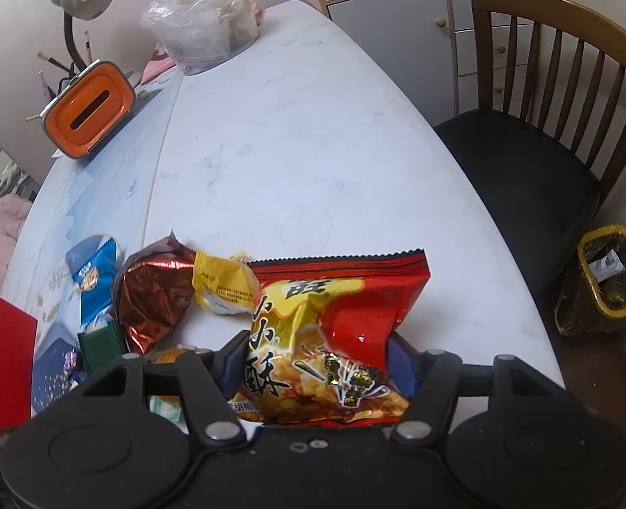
Looking at the spot at (79, 130) and the spot at (397, 241), the one further back is the spot at (79, 130).
Comparing the spot at (225, 3) and the spot at (462, 134), the smaller distance from the camera belongs to the spot at (225, 3).
How much farther the spot at (101, 55) is than the spot at (357, 508) from the camera: 68 centimetres.
